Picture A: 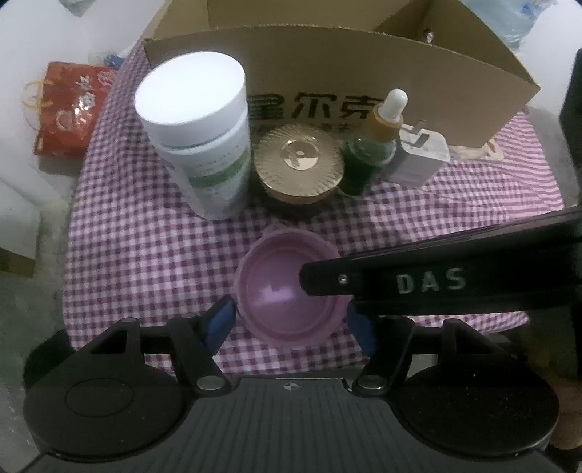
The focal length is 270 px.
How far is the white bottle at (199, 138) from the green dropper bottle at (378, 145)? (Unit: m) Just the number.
0.100
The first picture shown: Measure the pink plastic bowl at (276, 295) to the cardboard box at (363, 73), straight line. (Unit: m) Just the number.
0.148
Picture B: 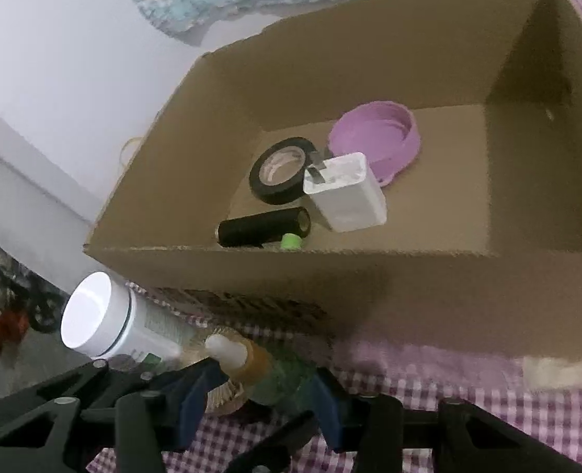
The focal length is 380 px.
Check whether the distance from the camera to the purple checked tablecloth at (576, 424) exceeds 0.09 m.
Yes.
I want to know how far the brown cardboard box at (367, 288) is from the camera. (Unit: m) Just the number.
0.158
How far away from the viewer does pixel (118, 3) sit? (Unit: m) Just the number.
0.855
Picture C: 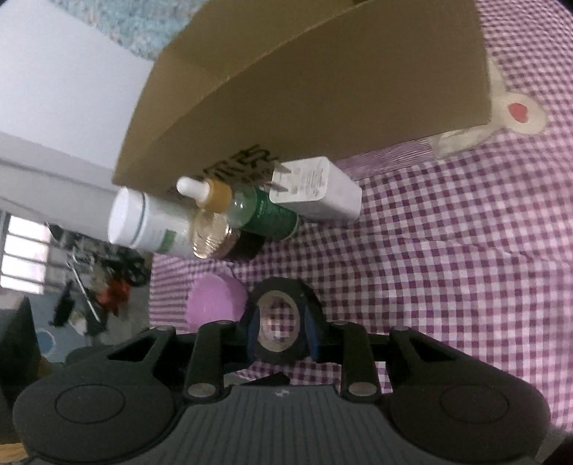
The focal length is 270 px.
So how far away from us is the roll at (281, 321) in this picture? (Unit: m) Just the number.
0.203
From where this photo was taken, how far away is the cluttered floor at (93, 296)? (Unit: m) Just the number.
1.136
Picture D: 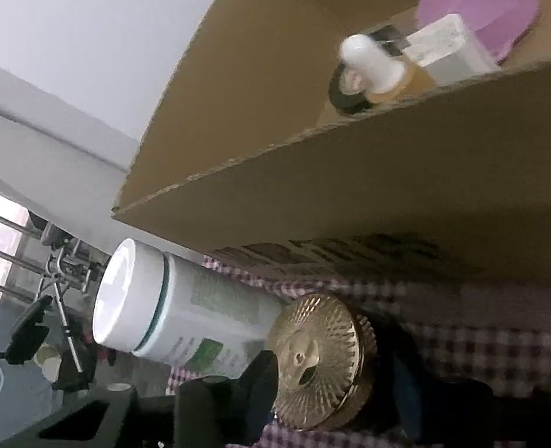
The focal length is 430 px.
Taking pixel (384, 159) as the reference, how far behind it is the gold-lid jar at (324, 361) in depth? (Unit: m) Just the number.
0.043
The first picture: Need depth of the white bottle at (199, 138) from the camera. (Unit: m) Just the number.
0.104
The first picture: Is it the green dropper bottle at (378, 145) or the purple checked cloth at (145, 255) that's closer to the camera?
green dropper bottle
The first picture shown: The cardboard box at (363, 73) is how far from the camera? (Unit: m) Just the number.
0.146
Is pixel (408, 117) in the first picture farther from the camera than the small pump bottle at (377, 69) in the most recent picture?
Yes.
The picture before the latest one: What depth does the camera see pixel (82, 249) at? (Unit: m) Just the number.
1.106
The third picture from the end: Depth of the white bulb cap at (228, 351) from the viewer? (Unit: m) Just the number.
0.159
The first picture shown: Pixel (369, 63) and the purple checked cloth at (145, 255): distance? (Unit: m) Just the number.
0.199
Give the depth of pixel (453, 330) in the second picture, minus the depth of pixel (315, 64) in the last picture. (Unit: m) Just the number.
-0.148
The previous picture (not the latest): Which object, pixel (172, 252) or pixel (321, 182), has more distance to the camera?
pixel (172, 252)
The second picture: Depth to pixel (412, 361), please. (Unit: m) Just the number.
0.205
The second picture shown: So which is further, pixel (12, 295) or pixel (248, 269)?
pixel (12, 295)
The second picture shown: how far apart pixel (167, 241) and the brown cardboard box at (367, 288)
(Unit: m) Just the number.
0.190
